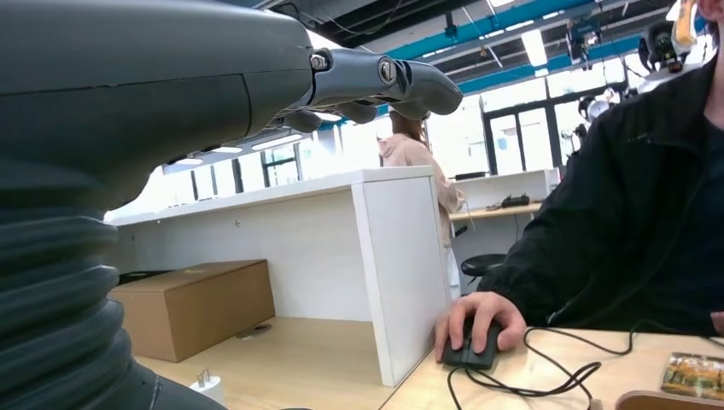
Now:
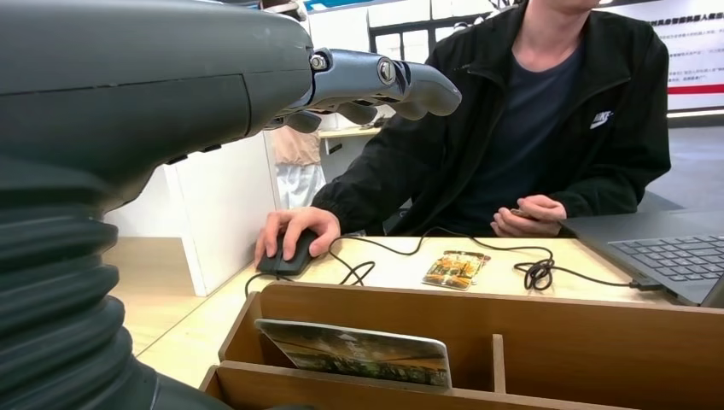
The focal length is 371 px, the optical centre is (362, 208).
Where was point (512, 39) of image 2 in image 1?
[703, 102]
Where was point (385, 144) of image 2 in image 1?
[551, 225]
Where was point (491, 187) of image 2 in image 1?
[693, 272]
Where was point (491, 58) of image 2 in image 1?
[677, 125]
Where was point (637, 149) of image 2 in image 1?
out of view
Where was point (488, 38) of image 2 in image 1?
[668, 104]
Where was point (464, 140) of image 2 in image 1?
[651, 216]
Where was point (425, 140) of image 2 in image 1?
[600, 218]
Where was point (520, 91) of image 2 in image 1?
[720, 157]
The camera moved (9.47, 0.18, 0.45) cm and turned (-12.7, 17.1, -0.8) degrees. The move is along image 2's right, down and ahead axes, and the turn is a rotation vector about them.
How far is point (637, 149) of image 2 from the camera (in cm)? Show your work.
In image 1: out of view, so can't triangulate
Depth by eye ≈ 69.8 cm
